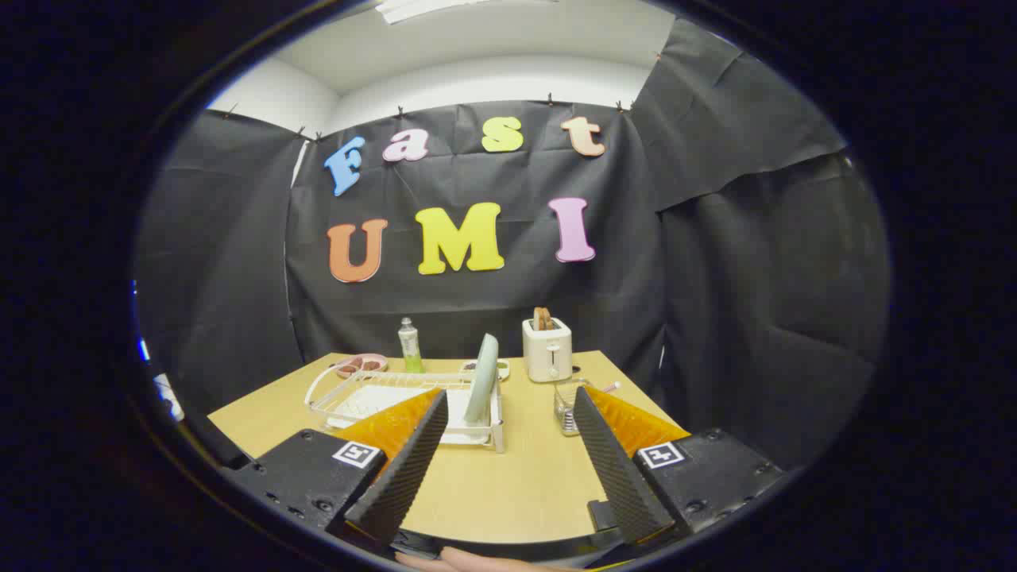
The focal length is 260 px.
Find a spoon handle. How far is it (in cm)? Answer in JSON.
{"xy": [618, 384], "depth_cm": 58.1}
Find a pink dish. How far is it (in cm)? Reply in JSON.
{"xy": [360, 365], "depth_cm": 76.0}
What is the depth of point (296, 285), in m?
0.914
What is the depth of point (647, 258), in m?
1.011
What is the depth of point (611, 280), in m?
1.040
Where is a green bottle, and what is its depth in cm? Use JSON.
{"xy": [410, 347], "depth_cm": 74.4}
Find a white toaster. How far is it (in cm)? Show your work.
Position in the image: (547, 349)
Edges: (524, 351), (571, 349)
Span in pixels = √((571 - 524)² + (351 - 349)²) = 47 px
Physical span ≈ 13.0 cm
Depth = focal length · physical span / span in pixels = 260 · 13.0 / 47 = 71.9 cm
